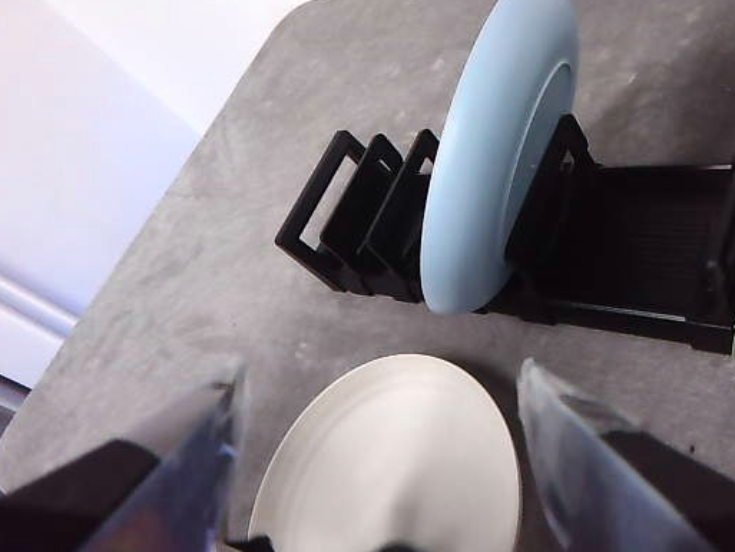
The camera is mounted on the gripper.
Query: Compare the rack at <633, 258> with the light blue round plate at <497, 144>: which one is closer to the camera?
Result: light blue round plate
Query: Is the cream plate at <390, 463> more distant from the camera than 10 inches? Write 1 for yes and 0 for no.
Result: 1
Query: Range to the spot at pixel <239, 258>? [inches] Digits only.
Result: 27.3
Query: i need the depth for the spot at pixel <92, 544>
[inches] Digits only.
Result: 3.0
Query: the spot at pixel <251, 483> or the spot at pixel <247, 148> nearer to camera
Result: spot at pixel <251, 483>
